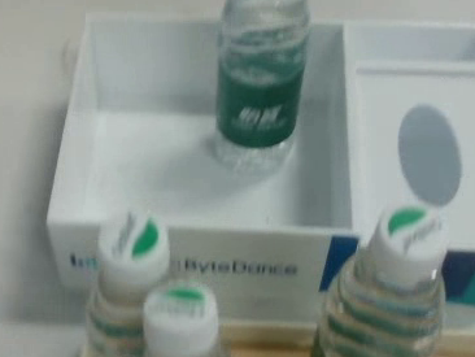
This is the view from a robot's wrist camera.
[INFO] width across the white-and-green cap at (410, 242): 3.3 cm
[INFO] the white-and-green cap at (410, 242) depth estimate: 36.5 cm
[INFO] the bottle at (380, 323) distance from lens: 38.7 cm
